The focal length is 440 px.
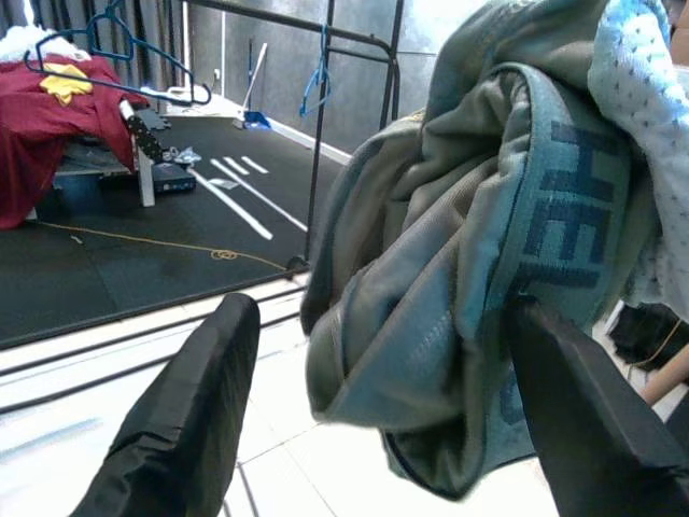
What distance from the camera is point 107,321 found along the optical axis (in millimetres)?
1117

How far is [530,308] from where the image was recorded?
0.09 meters

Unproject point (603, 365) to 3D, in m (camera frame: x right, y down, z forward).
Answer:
(0.044, 0.019, 0.074)

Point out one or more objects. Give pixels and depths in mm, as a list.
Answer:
- grey-green garment (507, 280): 106 mm

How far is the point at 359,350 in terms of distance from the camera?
10.8cm

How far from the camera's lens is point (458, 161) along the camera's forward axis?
14.1 centimetres

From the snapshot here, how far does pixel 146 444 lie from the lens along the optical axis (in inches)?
2.61

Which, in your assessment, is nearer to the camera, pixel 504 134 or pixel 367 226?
pixel 504 134

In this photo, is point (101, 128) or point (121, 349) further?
point (101, 128)

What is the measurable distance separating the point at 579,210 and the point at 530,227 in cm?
1.5

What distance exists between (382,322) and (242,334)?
37 mm

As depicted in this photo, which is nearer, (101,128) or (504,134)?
(504,134)

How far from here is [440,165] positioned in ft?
0.49

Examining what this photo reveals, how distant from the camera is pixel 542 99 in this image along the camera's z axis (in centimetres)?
10.9

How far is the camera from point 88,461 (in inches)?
34.80

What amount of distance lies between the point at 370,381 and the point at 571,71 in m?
0.10

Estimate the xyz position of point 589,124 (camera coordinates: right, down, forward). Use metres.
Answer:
(0.062, -0.034, 0.112)

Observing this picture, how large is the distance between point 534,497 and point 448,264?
108.6cm
